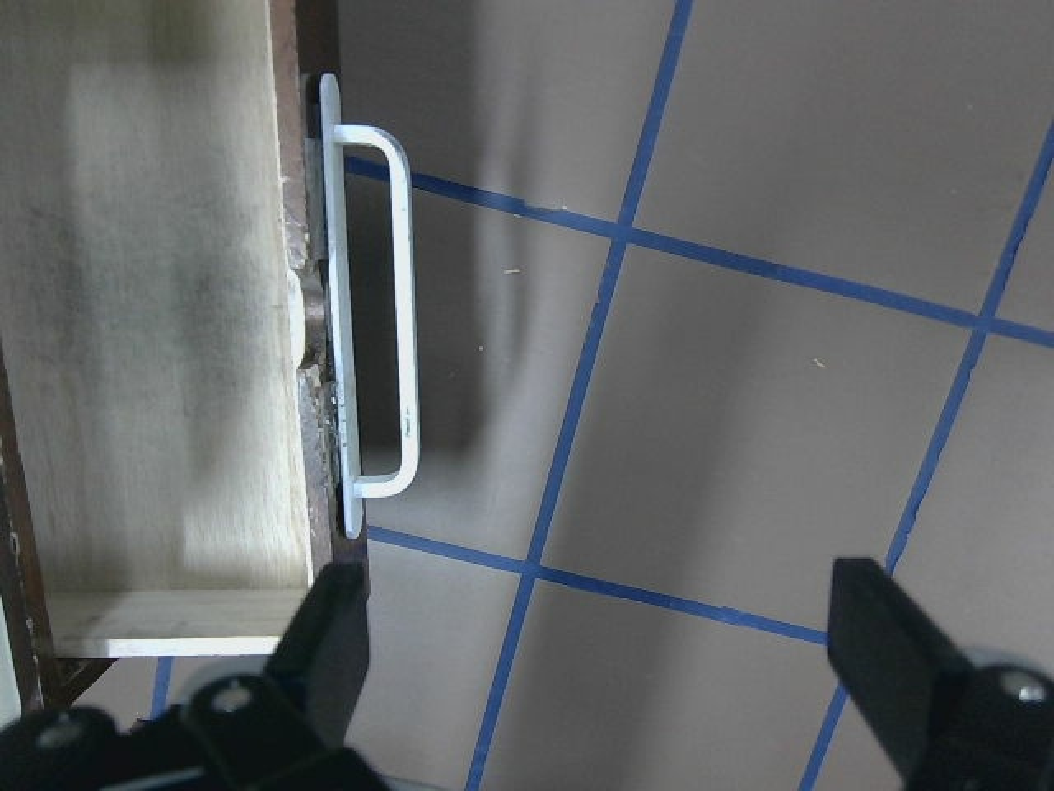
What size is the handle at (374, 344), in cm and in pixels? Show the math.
Real span ≈ 16.2 cm
Opposite edges: (364, 125), (382, 496)
Span in the image = sqrt((382 - 364)^2 + (496 - 125)^2) = 371 px
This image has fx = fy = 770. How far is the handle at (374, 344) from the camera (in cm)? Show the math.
Distance = focal length * real span / span in the image = 770 * 16.2 / 371 = 33.6 cm
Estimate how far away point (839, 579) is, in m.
0.140
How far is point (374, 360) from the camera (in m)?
0.502
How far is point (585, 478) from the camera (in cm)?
51.7
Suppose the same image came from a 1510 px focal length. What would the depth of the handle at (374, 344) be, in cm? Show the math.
Distance = focal length * real span / span in the image = 1510 * 16.2 / 371 = 65.9 cm
